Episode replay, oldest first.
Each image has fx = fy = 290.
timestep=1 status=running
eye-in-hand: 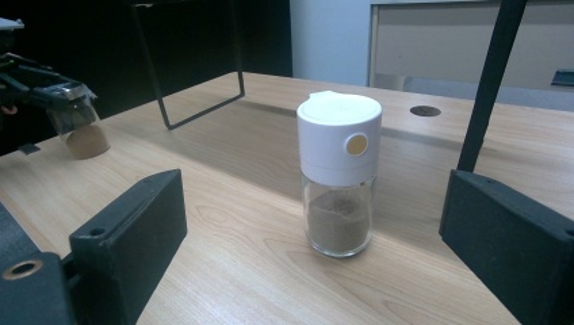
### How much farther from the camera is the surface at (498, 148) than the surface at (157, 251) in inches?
13.2 inches

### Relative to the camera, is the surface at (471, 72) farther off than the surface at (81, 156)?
yep

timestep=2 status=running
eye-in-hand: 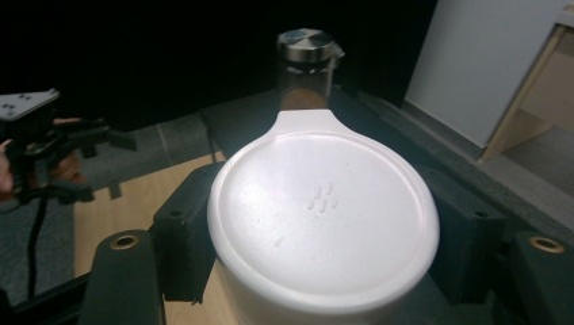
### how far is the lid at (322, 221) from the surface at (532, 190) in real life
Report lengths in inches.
73.1 inches

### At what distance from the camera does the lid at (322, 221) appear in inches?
3.0 inches

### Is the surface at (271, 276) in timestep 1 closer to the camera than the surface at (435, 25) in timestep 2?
yep

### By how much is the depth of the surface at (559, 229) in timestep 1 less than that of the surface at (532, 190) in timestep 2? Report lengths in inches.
55.1 inches

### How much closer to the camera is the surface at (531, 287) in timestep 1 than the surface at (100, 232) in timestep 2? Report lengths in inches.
18.9 inches

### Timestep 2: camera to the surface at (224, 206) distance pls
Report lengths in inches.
3.0 inches

